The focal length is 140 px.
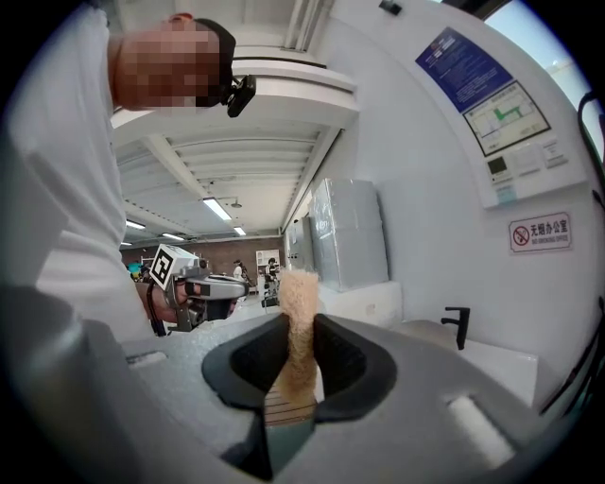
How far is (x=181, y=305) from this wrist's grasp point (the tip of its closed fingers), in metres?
0.237

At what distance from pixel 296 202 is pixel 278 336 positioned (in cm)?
340.9

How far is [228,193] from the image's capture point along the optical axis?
2.757m

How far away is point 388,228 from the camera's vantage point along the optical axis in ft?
2.817

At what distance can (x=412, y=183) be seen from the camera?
646mm

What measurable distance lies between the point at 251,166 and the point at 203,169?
0.780 m

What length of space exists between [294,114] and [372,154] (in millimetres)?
730

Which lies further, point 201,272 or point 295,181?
point 295,181

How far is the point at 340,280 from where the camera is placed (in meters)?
0.757

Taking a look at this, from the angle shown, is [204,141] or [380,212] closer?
[380,212]

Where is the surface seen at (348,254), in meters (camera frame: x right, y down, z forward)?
(0.255, 0.081, 0.788)

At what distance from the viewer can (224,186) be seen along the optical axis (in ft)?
8.111

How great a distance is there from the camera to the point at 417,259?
65.7 centimetres

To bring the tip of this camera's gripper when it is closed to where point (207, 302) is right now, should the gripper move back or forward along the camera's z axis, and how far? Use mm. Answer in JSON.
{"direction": "forward", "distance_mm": 127}

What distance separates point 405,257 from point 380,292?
256 mm

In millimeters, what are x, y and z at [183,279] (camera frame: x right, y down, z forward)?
(-204, 66, 198)

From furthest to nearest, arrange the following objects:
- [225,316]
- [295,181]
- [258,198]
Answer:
[258,198], [295,181], [225,316]

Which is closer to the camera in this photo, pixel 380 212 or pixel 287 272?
pixel 287 272

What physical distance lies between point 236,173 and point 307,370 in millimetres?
2641

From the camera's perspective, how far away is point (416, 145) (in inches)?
22.18

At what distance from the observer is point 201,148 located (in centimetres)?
142.9

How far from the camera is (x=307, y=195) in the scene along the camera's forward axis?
8.962ft

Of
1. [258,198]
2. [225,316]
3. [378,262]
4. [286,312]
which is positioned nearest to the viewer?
[286,312]

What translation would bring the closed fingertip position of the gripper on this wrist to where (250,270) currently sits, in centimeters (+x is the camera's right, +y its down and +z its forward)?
(-214.6, 119.8, 551.9)

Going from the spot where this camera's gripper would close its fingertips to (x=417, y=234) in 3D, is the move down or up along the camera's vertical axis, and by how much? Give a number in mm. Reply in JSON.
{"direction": "up", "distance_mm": 83}

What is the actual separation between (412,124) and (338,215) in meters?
0.690

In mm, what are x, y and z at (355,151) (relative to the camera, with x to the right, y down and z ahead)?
(464, -784, 1103)
